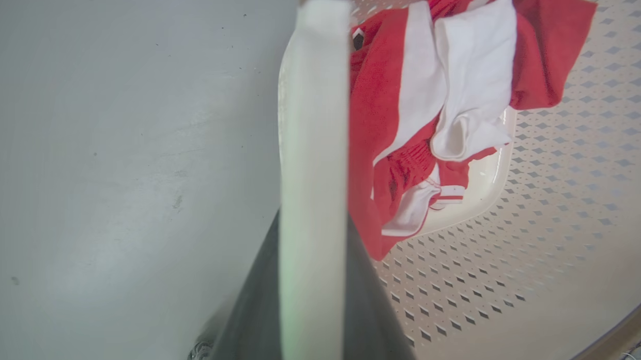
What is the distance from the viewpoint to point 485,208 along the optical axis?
296mm

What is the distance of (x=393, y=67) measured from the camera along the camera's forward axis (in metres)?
0.148

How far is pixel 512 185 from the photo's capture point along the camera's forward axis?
28.7 cm

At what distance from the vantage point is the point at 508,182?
28.9cm

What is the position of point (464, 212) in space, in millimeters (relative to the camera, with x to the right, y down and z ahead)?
(169, 37, 295)

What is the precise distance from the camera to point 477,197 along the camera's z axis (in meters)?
0.296

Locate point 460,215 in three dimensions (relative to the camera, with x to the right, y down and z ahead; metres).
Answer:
(0.164, 0.042, 0.295)

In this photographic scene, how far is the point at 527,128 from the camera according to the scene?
0.268 m

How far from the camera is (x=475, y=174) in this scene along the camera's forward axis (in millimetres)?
290

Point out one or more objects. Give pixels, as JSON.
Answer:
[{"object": "white handle", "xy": [314, 124]}]

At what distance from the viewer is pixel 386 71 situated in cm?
14.8
